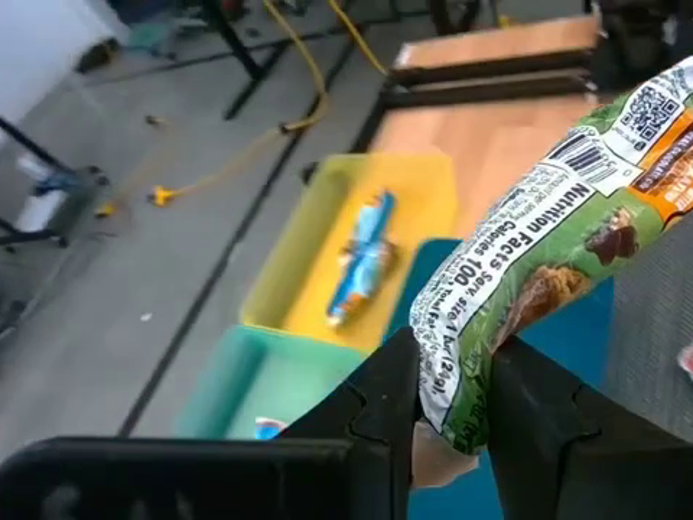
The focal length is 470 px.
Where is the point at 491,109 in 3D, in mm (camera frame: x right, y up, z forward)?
(209, 217, 655)

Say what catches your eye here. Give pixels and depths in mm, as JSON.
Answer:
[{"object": "green granola bar", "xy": [571, 246], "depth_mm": 90}]

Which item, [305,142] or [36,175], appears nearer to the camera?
[305,142]

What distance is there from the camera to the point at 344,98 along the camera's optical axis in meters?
2.604

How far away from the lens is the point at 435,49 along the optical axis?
79.9 cm

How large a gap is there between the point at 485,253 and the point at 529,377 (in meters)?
0.029

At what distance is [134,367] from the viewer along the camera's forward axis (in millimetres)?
2021

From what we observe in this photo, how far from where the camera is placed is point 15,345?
8.354 feet

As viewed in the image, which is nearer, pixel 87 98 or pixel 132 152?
pixel 132 152

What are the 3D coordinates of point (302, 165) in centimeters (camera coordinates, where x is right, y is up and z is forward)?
(-21.5, 47.7, 239.1)

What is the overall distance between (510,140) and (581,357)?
0.315 metres

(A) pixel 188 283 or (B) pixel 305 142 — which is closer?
(A) pixel 188 283

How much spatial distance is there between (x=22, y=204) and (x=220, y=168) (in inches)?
64.34

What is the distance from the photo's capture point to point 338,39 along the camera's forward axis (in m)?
3.074

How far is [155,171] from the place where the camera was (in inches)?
120.41

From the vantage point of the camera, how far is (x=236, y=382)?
539 millimetres

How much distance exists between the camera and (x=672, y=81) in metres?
0.096

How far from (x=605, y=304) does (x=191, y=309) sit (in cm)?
191.0
